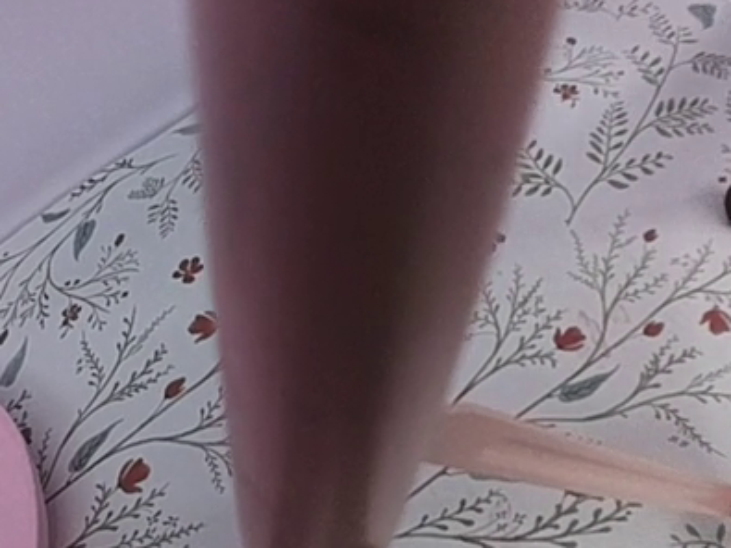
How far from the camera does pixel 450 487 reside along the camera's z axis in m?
0.20

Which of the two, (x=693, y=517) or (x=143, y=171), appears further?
(x=143, y=171)

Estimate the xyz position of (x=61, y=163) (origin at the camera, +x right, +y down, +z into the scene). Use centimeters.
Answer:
(-21.0, -7.7, 39.9)

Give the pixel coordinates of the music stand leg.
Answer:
(363, 193)

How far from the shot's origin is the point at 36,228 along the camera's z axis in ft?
1.22

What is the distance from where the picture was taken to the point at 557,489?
185mm

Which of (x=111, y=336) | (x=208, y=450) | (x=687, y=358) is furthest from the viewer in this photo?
(x=111, y=336)

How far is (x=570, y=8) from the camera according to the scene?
0.36 metres

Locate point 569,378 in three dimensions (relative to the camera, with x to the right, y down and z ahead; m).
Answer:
(0.071, 0.036, 0.209)

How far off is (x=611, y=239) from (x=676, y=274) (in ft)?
0.10

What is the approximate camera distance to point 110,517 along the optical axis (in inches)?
8.65

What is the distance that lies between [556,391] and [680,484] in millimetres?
54

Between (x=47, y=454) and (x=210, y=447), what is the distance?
0.277 ft

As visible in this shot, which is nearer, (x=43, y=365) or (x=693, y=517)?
(x=693, y=517)

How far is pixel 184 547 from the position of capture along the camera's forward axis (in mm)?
205

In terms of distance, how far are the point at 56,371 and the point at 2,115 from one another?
193 mm

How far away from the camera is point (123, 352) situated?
27.6cm

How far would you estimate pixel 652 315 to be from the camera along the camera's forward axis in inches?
8.45
